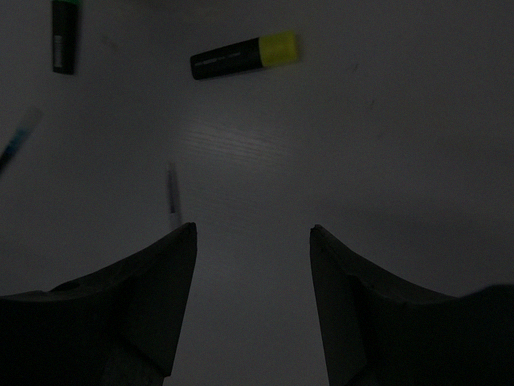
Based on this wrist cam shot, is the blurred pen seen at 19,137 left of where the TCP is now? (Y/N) Y
